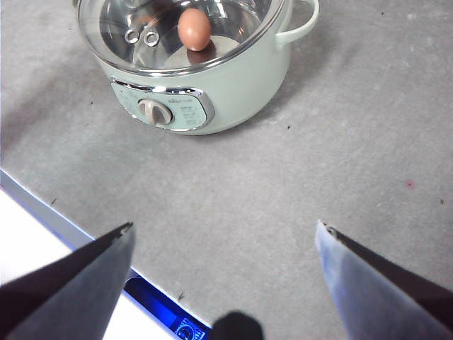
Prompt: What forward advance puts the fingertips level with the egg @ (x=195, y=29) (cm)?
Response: 32.8 cm

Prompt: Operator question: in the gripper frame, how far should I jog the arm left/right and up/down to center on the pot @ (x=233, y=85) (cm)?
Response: Right: 0.3 cm; up: 3.2 cm

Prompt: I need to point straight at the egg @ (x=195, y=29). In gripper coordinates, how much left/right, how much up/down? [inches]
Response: Left: 1.8 in; up: 3.6 in

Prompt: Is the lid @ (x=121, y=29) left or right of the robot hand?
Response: Left

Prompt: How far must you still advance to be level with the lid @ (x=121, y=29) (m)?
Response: 0.317 m

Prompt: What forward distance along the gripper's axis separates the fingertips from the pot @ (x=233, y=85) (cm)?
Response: 24.0 cm

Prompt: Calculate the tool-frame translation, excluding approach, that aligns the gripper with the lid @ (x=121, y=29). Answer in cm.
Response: Left: 13.6 cm; up: 9.0 cm

